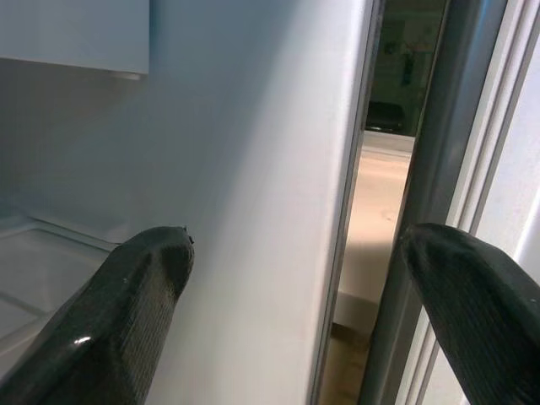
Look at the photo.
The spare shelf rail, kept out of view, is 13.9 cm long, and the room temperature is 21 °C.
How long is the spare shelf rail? 13.9 cm
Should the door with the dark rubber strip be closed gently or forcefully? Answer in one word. Gently
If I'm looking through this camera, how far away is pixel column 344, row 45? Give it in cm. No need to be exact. 15 cm
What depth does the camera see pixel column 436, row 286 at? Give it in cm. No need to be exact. 8 cm
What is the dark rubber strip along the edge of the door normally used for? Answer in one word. Sealing
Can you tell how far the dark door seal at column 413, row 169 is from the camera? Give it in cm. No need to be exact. 16 cm
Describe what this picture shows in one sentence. Two black gripper fingers reach into a pale, smooth-walled interior that looks like a fridge, with a narrow gap beside the door showing part of the room outside.
